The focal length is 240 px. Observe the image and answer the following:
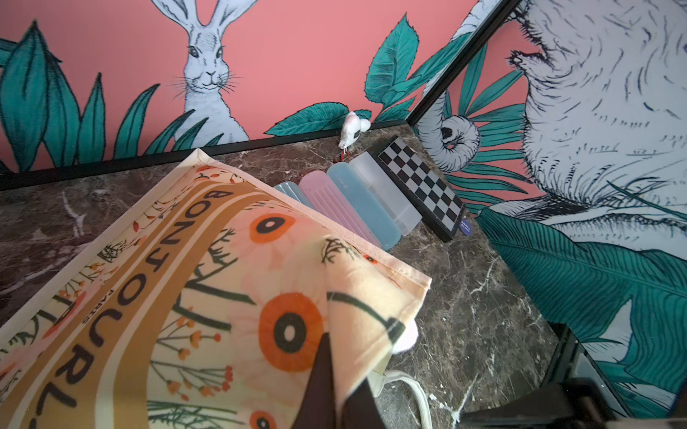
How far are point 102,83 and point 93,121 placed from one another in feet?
0.207

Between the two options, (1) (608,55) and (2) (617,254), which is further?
(2) (617,254)

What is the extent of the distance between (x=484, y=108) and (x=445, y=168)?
0.206m

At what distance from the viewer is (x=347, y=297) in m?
0.095

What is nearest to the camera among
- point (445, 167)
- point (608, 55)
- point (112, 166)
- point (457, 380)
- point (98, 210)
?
point (98, 210)

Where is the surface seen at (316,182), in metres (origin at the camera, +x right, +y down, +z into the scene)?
(-0.044, -0.052, 0.515)

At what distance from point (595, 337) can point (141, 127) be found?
44.08 inches

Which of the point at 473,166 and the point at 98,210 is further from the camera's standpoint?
the point at 473,166

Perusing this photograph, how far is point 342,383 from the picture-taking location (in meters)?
0.070

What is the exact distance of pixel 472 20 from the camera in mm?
600

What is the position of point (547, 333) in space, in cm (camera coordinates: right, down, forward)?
(55.4, 30.8, 63.1)

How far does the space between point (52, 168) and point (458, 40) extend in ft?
2.901

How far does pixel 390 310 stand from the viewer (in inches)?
3.56

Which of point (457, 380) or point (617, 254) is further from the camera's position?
point (617, 254)

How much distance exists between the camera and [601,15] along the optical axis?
0.487 meters

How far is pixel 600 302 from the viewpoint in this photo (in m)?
0.605

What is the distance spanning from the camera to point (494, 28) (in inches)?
24.45

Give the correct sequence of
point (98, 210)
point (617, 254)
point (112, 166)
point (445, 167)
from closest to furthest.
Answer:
point (98, 210), point (112, 166), point (617, 254), point (445, 167)

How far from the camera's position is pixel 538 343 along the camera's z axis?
0.600 meters

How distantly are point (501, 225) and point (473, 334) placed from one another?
0.362 m

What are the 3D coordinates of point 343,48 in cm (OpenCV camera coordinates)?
(1.2, -29.4, 47.3)

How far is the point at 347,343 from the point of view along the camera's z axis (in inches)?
3.13

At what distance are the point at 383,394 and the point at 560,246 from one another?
1.985ft
